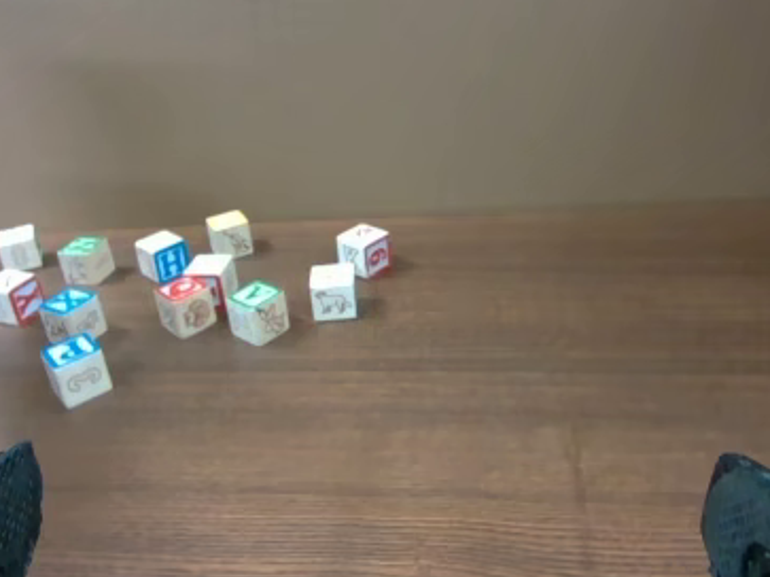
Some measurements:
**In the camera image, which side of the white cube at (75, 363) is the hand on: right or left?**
right

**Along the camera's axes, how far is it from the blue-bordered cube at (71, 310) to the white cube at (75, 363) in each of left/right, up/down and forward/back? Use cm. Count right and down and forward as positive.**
(2.6, 2.6, -5.3)

